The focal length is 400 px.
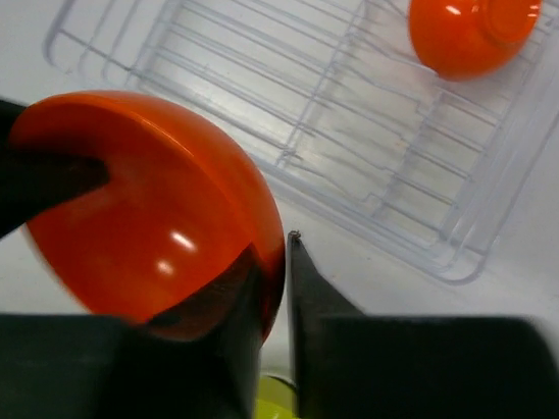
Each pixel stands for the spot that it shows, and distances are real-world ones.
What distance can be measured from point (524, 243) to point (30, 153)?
1.348ft

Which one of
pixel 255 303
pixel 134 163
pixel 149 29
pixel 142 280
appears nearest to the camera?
pixel 255 303

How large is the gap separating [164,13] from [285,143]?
203 mm

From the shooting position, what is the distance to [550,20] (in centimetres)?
37.8

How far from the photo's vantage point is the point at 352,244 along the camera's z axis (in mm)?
412

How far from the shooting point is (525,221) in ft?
1.257

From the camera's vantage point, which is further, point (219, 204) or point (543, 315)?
point (543, 315)

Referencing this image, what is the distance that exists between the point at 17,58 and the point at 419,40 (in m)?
0.456

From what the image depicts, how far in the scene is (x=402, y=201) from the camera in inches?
15.85

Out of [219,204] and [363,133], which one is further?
[363,133]

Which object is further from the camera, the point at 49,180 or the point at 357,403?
the point at 49,180

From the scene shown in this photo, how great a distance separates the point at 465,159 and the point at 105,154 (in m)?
0.346

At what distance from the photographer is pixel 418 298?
1.315 feet

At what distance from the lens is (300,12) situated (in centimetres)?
41.9

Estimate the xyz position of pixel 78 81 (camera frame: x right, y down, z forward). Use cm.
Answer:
(-23.3, -14.9, 46.3)

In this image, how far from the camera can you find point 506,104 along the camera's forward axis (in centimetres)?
38.5

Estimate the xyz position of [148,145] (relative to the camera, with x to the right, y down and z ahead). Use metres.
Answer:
(-0.051, -0.025, 0.156)

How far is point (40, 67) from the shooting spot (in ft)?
1.548

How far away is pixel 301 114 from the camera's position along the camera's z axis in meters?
0.419

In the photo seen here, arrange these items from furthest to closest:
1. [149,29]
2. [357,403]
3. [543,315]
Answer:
[149,29], [543,315], [357,403]

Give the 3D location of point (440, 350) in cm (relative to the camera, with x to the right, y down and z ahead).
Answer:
(1.3, 1.1, 3.2)

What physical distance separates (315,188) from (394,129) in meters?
0.100

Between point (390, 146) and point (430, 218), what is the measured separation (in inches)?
3.30
